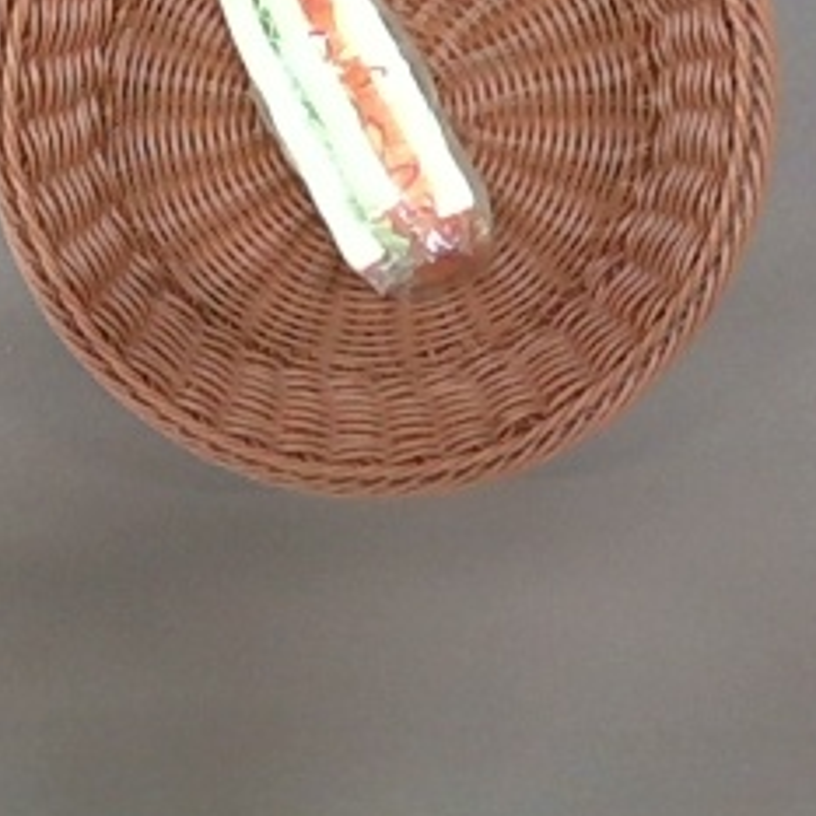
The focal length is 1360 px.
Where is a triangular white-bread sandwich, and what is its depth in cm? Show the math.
Pixel: (348, 106)
Edge pixels: (278, 137), (419, 67)
Size in the image = √((419 - 278)² + (137 - 67)²) = 157 px
Physical size ≈ 5.3 cm
Depth = focal length × physical size / size in the image = 1360 × 5.3 / 157 = 45.9 cm
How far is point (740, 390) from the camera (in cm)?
59.0
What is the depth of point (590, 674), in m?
0.637
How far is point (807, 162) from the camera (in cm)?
55.7
